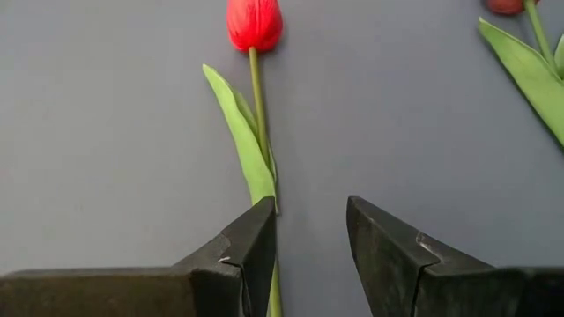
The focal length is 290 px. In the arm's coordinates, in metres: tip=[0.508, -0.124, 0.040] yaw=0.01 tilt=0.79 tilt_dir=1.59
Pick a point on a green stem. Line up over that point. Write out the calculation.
Green stem: pixel (539, 26)
Where the gripper would land: (305, 231)
Offset right in the picture ≈ 0.144 m
Offset up in the picture ≈ 0.118 m
Picture right, in the arm's axes = (cos(yaw), sin(yaw)) = (cos(0.01), sin(0.01)) = (1.000, 0.010)
Picture up, in the arm's axes = (-sin(yaw), cos(yaw)) = (-0.010, 1.000)
Move = offset right * picture right + offset up * picture up = 0.144 * (1.000, 0.010) + 0.118 * (-0.010, 1.000) = (0.143, 0.119) m
Target = tip + move = (0.508, -0.124) + (0.143, 0.119) = (0.651, -0.005) m
Distance to move = sqrt(0.143^2 + 0.119^2) = 0.186 m
Lined up before the move (within 0.02 m)? 0.186 >= 0.02, so no
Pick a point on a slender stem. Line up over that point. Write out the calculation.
Slender stem: pixel (259, 106)
Where the gripper would land: (305, 231)
Offset right in the picture ≈ -0.025 m
Offset up in the picture ≈ 0.068 m
Picture right, in the arm's axes = (cos(yaw), sin(yaw)) = (cos(0.01), sin(0.01)) = (1.000, 0.010)
Picture up, in the arm's axes = (-sin(yaw), cos(yaw)) = (-0.010, 1.000)
Move = offset right * picture right + offset up * picture up = -0.025 * (1.000, 0.010) + 0.068 * (-0.010, 1.000) = (-0.026, 0.068) m
Target = tip + move = (0.508, -0.124) + (-0.026, 0.068) = (0.482, -0.056) m
Distance to move = sqrt((-0.026)^2 + 0.068^2) = 0.073 m
Lined up before the move (within 0.02 m)? 0.073 >= 0.02, so no
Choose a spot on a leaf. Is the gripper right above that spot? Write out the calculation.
Leaf: pixel (539, 83)
Where the gripper would land: (305, 231)
Offset right in the picture ≈ 0.132 m
Offset up in the picture ≈ 0.077 m
Picture right, in the arm's axes = (cos(yaw), sin(yaw)) = (cos(0.01), sin(0.01)) = (1.000, 0.010)
Picture up, in the arm's axes = (-sin(yaw), cos(yaw)) = (-0.010, 1.000)
Move = offset right * picture right + offset up * picture up = 0.132 * (1.000, 0.010) + 0.077 * (-0.010, 1.000) = (0.131, 0.078) m
Target = tip + move = (0.508, -0.124) + (0.131, 0.078) = (0.639, -0.046) m
Distance to move = sqrt(0.131^2 + 0.078^2) = 0.152 m
Lined up (within 0.02 m)? 0.152 >= 0.02, so no
